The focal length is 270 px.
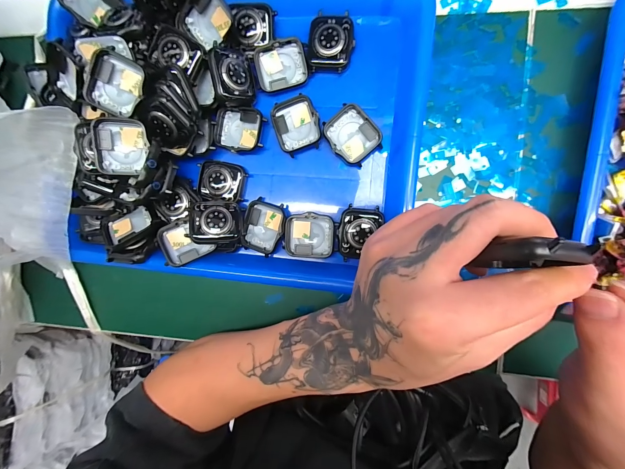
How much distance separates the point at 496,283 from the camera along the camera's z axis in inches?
4.33

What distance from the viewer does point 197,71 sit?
225 millimetres

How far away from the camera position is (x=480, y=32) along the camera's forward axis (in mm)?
222

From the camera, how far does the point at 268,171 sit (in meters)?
0.25

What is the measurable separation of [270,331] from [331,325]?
0.06 metres

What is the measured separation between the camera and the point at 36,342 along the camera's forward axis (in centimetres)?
69.3

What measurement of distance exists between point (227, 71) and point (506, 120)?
0.23m

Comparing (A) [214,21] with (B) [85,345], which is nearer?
(A) [214,21]

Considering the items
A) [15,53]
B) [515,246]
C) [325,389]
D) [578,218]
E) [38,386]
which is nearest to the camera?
[515,246]

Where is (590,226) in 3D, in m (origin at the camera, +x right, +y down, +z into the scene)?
(0.200, -0.006, 0.194)

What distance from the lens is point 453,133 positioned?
0.749 ft

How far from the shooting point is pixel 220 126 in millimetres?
245

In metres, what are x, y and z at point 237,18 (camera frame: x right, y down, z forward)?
(-0.062, -0.178, 0.223)

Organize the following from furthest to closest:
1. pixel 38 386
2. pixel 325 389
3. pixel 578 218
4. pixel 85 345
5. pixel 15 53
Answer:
pixel 85 345
pixel 38 386
pixel 15 53
pixel 578 218
pixel 325 389

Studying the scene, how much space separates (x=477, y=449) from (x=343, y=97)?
37.4 cm

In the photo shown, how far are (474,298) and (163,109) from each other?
239mm

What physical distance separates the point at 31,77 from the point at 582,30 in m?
0.45

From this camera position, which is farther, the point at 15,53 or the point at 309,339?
the point at 15,53

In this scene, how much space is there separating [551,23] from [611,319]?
23.4cm

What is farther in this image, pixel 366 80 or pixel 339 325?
pixel 366 80

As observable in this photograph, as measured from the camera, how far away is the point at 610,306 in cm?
11.7

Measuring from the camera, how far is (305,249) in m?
0.24

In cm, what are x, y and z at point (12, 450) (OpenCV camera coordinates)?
(-71.3, 51.3, 64.2)
